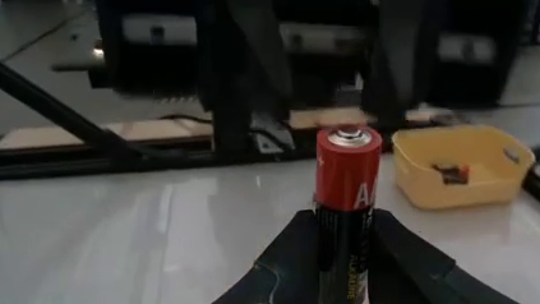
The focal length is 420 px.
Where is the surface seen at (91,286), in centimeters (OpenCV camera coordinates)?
(-16.7, 12.7, 39.8)

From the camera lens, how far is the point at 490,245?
423 millimetres

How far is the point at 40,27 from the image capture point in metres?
4.469

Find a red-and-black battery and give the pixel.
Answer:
(349, 219)

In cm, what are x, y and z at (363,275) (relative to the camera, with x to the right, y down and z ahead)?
(2.3, 3.0, 9.9)

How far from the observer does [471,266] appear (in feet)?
1.305

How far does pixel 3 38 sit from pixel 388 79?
4.786 m

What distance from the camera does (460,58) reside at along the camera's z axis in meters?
0.186

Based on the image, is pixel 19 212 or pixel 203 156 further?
pixel 203 156

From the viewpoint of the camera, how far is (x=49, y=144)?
626mm

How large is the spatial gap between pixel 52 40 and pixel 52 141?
4135 mm

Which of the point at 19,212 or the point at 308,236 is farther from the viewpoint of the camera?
the point at 19,212

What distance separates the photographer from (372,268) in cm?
8.8

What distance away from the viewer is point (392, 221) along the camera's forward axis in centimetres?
9.4

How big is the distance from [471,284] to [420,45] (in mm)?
120

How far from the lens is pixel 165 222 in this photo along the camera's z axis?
1.574 ft

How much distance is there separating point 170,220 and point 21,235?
158 mm

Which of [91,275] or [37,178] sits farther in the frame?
[37,178]
